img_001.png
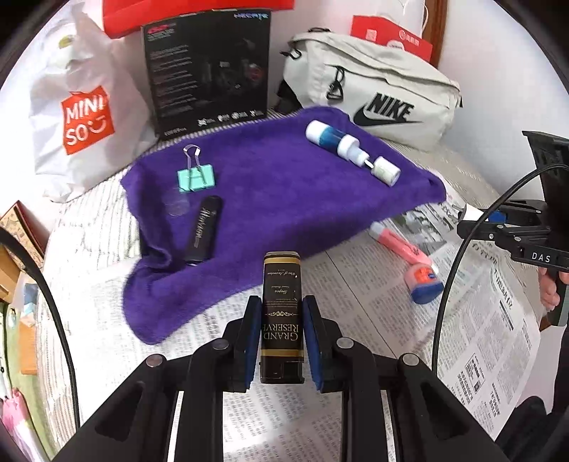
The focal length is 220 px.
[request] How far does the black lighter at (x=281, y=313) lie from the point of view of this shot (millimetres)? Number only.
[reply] 113
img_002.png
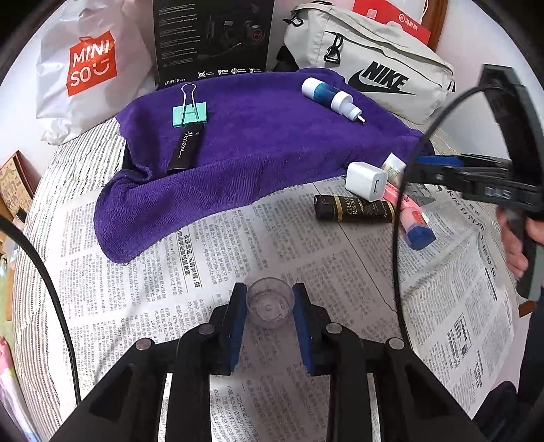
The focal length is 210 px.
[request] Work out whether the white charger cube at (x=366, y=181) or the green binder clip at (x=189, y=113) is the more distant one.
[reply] green binder clip
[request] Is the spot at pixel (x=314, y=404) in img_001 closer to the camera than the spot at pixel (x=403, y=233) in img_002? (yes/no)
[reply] yes
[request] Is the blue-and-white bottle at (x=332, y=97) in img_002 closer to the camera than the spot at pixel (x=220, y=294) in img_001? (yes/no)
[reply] no
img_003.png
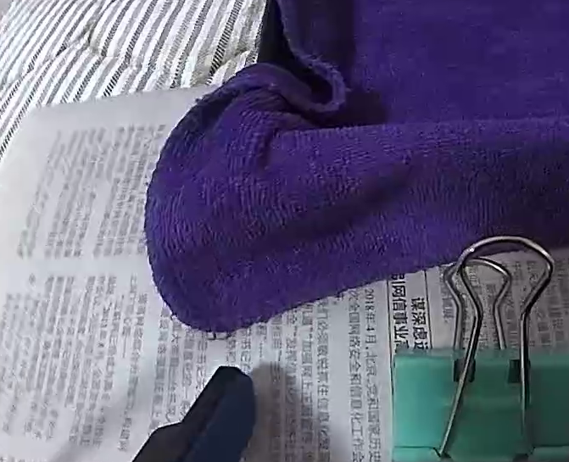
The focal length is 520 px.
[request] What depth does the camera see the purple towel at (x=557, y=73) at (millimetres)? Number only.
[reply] 158
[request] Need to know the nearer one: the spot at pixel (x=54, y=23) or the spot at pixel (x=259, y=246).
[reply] spot at pixel (x=259, y=246)
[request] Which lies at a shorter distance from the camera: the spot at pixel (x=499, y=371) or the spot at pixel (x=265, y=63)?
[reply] spot at pixel (x=499, y=371)
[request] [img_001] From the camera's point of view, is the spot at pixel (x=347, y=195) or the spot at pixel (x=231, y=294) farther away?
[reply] spot at pixel (x=347, y=195)
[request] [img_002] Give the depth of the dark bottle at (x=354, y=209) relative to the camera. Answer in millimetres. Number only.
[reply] 157
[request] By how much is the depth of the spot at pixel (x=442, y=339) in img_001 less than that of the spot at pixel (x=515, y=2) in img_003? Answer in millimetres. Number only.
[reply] 43
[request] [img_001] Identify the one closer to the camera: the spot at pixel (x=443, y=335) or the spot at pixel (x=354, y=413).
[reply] spot at pixel (x=354, y=413)
